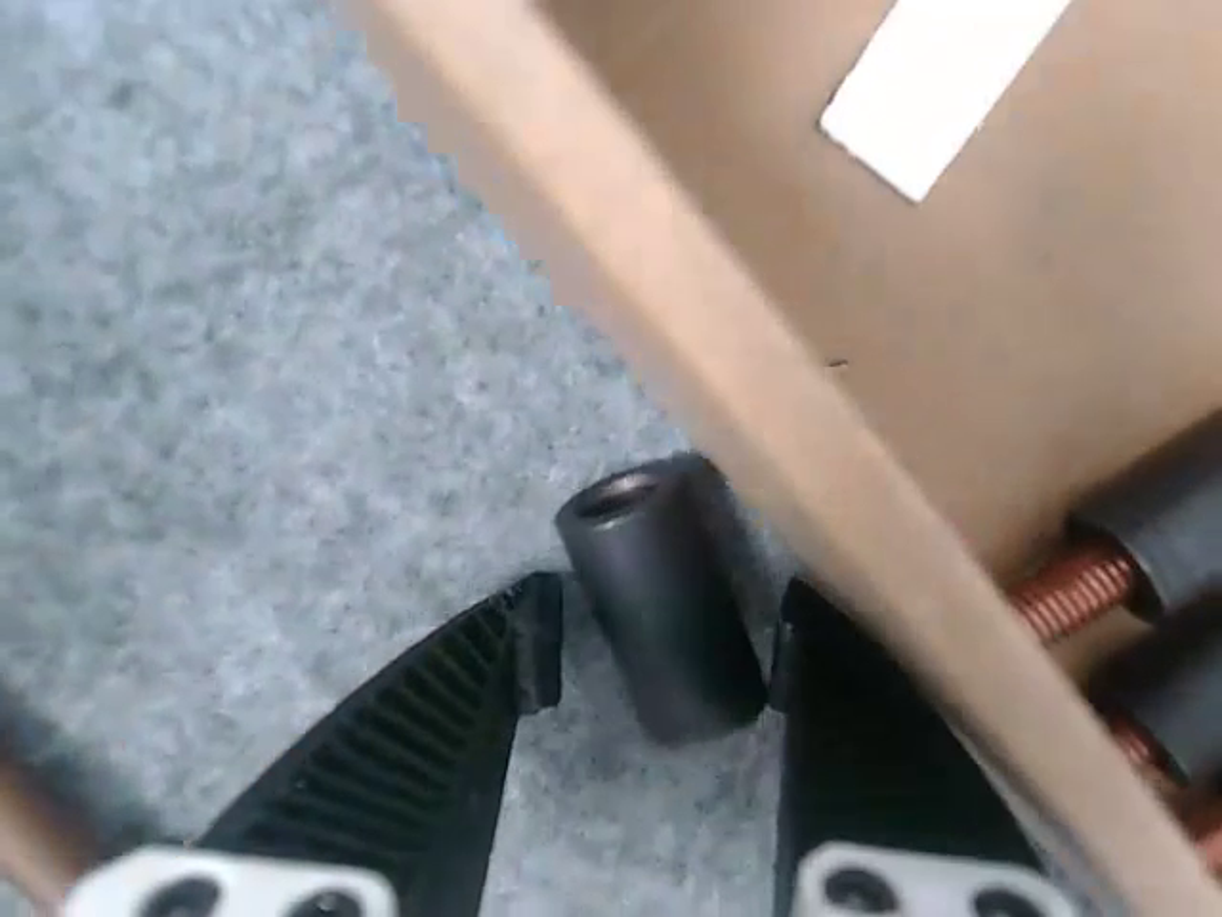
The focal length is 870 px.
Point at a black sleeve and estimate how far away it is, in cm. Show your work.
Position in the image: (659, 612)
Edges: (626, 470), (696, 740)
Apparent span = sqrt((696 - 626)**2 + (740 - 470)**2) = 279 px
Physical span ~ 3.7 cm
Depth = focal length * physical span / apparent span = 870 * 3.7 / 279 = 11.5 cm
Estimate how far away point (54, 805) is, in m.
0.118
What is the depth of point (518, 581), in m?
0.121
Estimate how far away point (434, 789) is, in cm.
8.8
